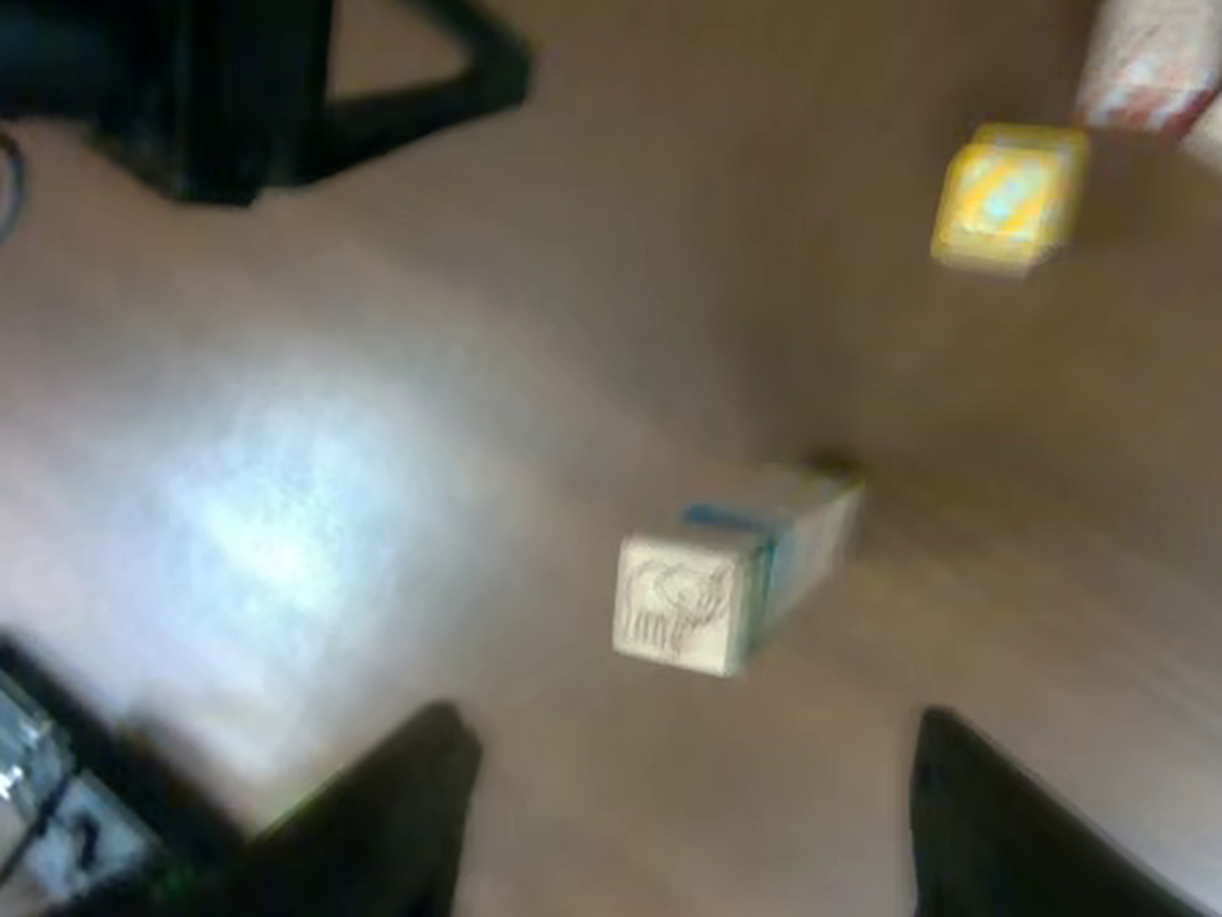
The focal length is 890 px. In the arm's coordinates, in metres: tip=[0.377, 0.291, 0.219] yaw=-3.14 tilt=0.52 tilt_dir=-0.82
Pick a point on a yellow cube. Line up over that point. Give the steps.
Yellow cube: at (1008, 205)
Where the gripper would land: (922, 491)
Error right in the image ≈ 0.026 m
Error up in the image ≈ 0.090 m
Image right, in the arm's axes = (cos(yaw), sin(yaw)) = (cos(-3.14), sin(-3.14)) = (-1.000, -0.002)
Image up, in the arm's axes = (-sin(yaw), cos(yaw)) = (0.002, -1.000)
Move = error right * image right + error up * image up = 0.026 * (-1.000, -0.002) + 0.090 * (0.002, -1.000) = (-0.026, -0.090) m
Target = tip + move = (0.377, 0.291) + (-0.026, -0.090) = (0.351, 0.201) m
Length of the move = sqrt((-0.026)^2 + (-0.090)^2) = 0.094 m
Lined up already (within 0.02 m)? 0.094 >= 0.02, so no
